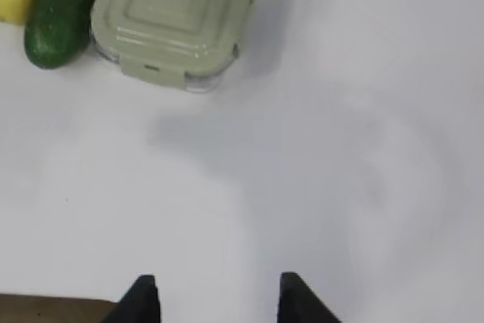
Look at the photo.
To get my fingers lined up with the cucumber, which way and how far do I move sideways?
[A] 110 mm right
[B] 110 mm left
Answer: B
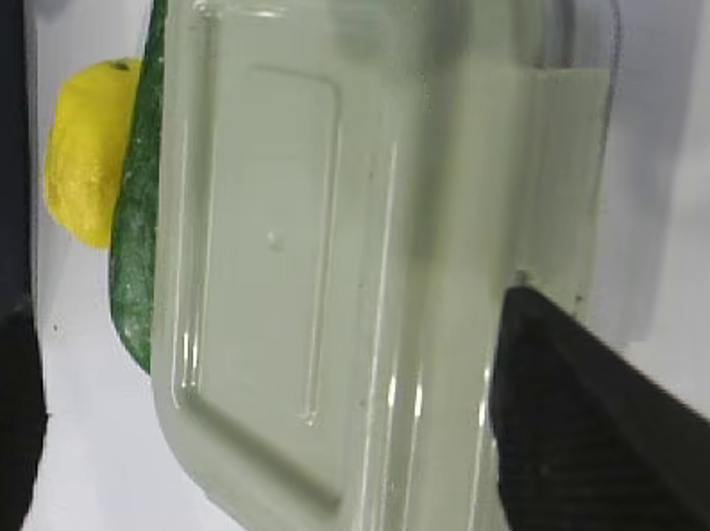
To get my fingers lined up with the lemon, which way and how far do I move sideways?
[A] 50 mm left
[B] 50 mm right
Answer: A
